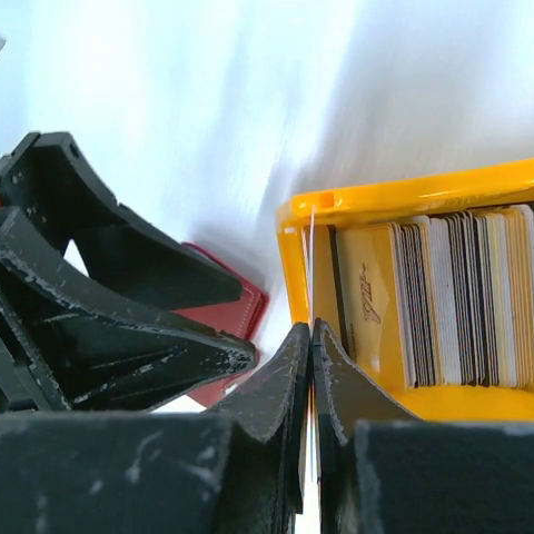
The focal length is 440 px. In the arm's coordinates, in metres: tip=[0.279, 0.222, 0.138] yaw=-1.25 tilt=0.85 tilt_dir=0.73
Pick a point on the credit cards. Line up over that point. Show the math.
Credit cards: pixel (491, 295)
Where the gripper would land: (384, 292)
Error right in the image ≈ 0.052 m
Error up in the image ≈ 0.003 m
Image right, in the arm's axes = (cos(yaw), sin(yaw)) = (cos(-1.25), sin(-1.25)) = (0.315, -0.949)
Image up, in the arm's axes = (-sin(yaw), cos(yaw)) = (0.949, 0.315)
Move = error right * image right + error up * image up = 0.052 * (0.315, -0.949) + 0.003 * (0.949, 0.315) = (0.019, -0.048) m
Goal = tip + move = (0.279, 0.222) + (0.019, -0.048) = (0.298, 0.174) m
Distance to move = sqrt(0.019^2 + (-0.048)^2) = 0.052 m
Already lined up (within 0.02 m)? 0.052 >= 0.02, so no
